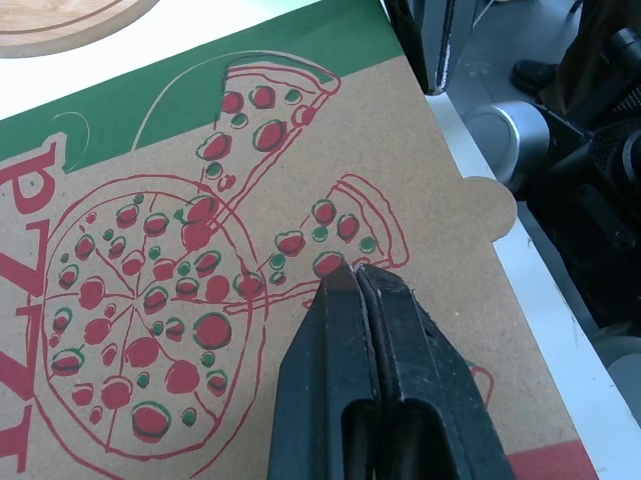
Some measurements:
At what distance from the camera does the spot at x=458, y=241 appear, in centimetres? Reply in plain English. Answer: Looking through the camera, the spot at x=458, y=241 is about 10.2 cm away.
Depth reading at the spot at x=186, y=271, in centimetres? Reply in plain English. Answer: The distance between the lens and the spot at x=186, y=271 is 11.8 cm.
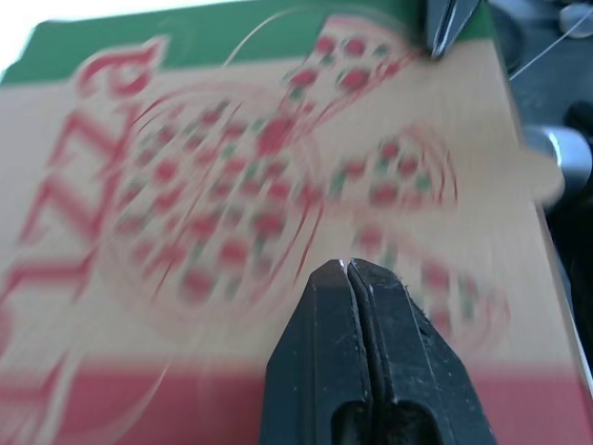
At what distance from the camera does the spot at x=59, y=148 appear, in centimetres? Reply in plain English. Answer: Looking through the camera, the spot at x=59, y=148 is about 17.4 cm away.
Depth reading at the spot at x=250, y=213, in centimetres? Reply in plain English. Answer: The distance between the lens and the spot at x=250, y=213 is 13.7 cm.
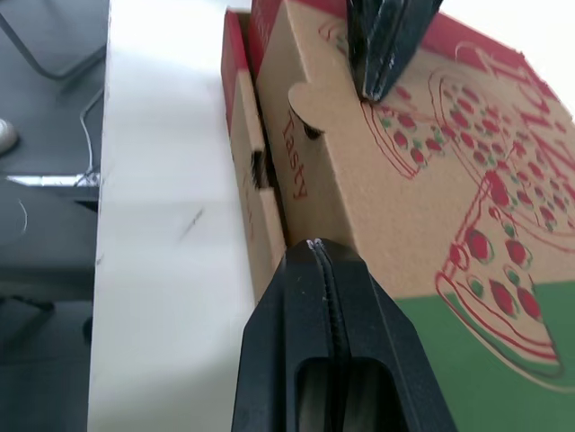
At what distance from the camera does the spot at x=384, y=307 appear, in centimetres? Reply in plain English. Answer: Looking through the camera, the spot at x=384, y=307 is about 6.9 cm away.
Depth reading at the spot at x=483, y=309, in centimetres? Reply in plain English. Answer: The distance between the lens and the spot at x=483, y=309 is 11.1 cm.
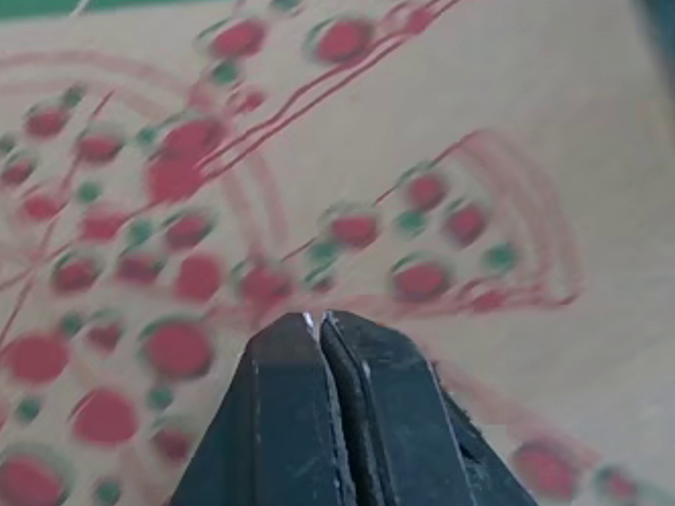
At what distance from the camera does the spot at x=395, y=464 appear, in centimetres? Reply in plain English. Answer: Looking through the camera, the spot at x=395, y=464 is about 6.6 cm away.
Depth reading at the spot at x=438, y=104, in centimetres? Reply in plain English. Answer: The distance between the lens and the spot at x=438, y=104 is 13.3 cm.
